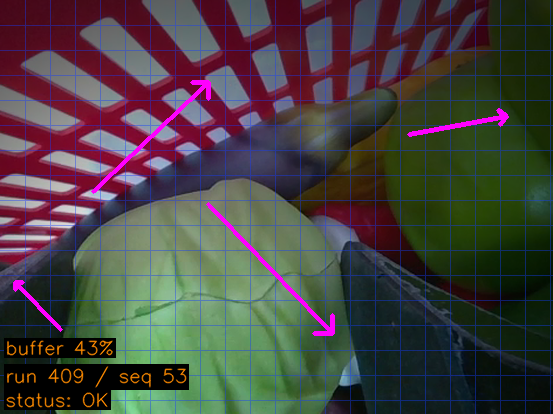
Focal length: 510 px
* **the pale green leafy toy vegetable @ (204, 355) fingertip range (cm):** 4
